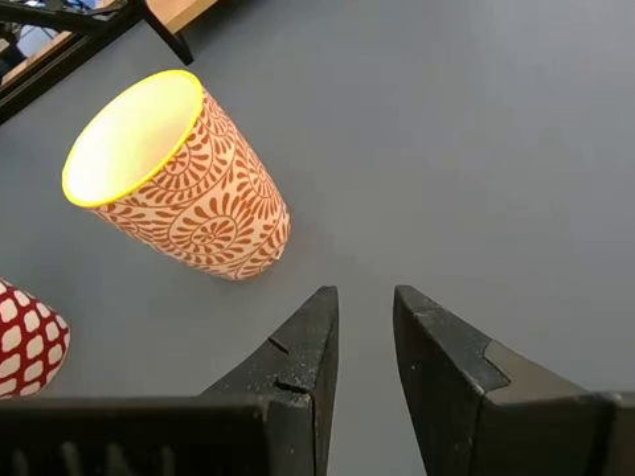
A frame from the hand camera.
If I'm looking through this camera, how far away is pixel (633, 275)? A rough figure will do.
Approx. 19 cm
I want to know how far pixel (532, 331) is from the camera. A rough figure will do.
Approx. 20 cm
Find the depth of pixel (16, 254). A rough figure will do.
Approx. 44 cm
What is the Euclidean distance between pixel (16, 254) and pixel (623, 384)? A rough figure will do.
Approx. 51 cm
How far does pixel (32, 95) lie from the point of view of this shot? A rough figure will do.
Approx. 64 cm
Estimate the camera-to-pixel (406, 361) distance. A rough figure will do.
Approx. 9 cm
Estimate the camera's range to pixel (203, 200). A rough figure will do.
Approx. 23 cm
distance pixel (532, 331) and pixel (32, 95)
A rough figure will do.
Approx. 72 cm
